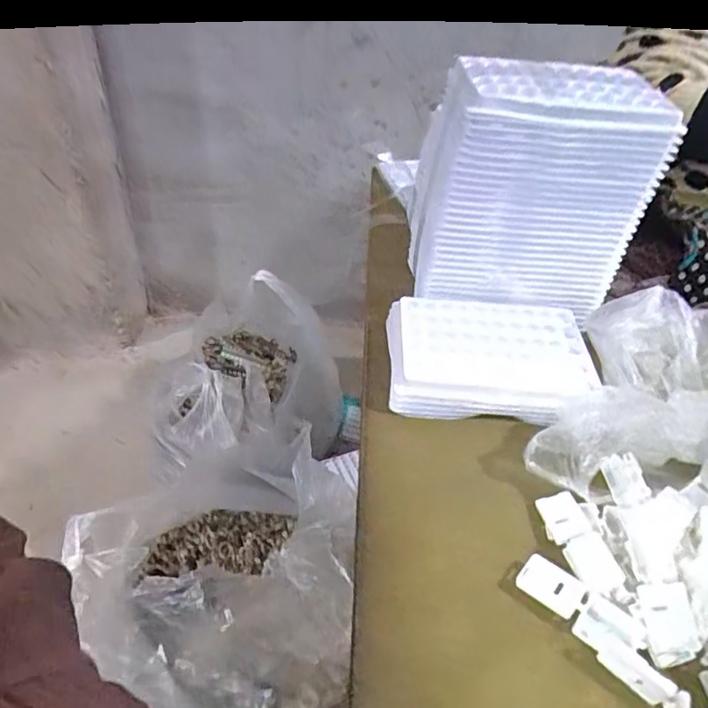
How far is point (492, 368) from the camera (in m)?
0.36
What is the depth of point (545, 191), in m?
0.35
